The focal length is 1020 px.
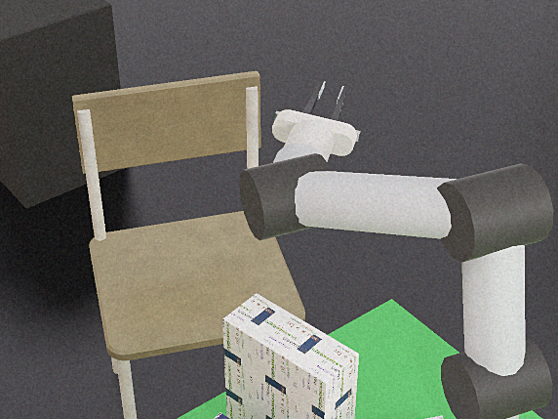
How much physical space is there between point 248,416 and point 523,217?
44.6 cm

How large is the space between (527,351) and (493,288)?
0.369ft

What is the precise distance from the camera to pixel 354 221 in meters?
1.172

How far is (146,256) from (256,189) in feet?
4.037

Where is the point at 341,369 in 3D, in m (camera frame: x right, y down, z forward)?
(0.071, 0.182, 1.163)

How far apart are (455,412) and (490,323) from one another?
0.139 m

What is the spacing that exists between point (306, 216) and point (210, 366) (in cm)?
160.5

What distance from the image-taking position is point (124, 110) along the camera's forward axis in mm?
2252

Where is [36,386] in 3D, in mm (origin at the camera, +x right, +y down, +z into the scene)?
(-641, 467, 2679)

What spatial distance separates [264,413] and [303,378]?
12.1cm

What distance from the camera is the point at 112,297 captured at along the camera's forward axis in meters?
2.276

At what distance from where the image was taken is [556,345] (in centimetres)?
280.9

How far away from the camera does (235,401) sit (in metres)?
1.300

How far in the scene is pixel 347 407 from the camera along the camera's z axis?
122.1 cm

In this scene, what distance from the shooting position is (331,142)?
1.330 m

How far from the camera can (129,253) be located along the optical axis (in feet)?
7.865

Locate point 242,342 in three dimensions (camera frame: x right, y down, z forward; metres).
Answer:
(-0.044, 0.159, 1.221)

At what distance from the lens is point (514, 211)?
1.076 m
